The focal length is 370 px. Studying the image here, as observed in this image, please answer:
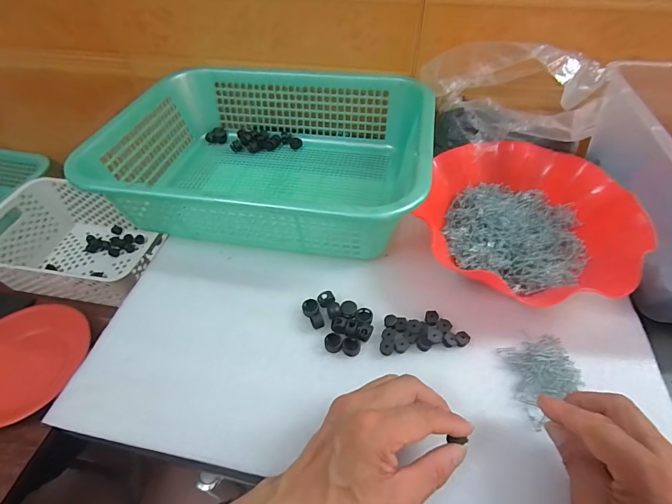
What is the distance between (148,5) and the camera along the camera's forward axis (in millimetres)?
511

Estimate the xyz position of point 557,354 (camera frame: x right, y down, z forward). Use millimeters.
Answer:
(200, 92, 335)

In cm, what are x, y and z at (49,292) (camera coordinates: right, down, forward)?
(-50.6, 7.1, 65.7)

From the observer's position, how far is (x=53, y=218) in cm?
76.4

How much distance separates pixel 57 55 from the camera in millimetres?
1045

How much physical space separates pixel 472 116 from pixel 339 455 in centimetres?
40.1

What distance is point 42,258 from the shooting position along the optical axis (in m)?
0.748

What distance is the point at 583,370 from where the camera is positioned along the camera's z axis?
333 mm

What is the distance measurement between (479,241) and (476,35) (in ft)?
0.886

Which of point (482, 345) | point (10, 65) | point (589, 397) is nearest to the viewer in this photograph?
point (589, 397)

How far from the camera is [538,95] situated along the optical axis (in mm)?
498

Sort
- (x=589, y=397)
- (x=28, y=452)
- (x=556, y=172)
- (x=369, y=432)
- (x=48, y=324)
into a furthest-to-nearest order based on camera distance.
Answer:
(x=48, y=324) → (x=28, y=452) → (x=556, y=172) → (x=589, y=397) → (x=369, y=432)

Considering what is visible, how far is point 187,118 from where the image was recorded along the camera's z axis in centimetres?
57.5

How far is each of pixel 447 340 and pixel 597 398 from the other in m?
0.120

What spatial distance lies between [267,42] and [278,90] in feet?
0.213

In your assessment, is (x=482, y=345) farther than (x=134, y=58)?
No

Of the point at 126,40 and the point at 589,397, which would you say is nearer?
the point at 589,397

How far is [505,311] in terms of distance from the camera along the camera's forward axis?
374 millimetres

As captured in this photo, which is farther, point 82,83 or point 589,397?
point 82,83

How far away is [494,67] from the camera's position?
465 millimetres

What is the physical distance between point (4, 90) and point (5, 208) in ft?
1.978

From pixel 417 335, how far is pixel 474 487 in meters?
0.126

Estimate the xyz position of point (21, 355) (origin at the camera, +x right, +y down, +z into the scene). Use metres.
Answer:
(-0.487, 0.161, 0.576)
